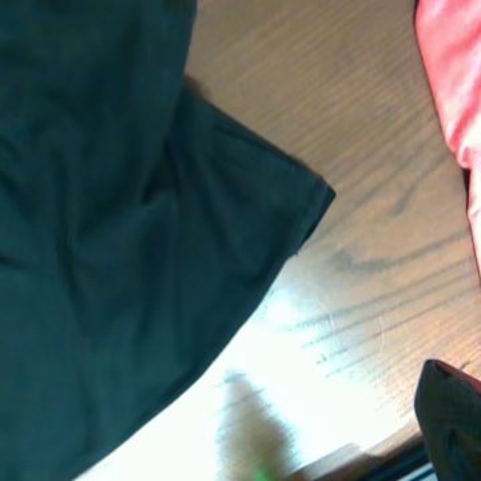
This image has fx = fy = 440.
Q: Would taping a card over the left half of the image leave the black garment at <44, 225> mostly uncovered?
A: no
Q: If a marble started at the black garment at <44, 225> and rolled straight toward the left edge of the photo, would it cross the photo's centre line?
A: no
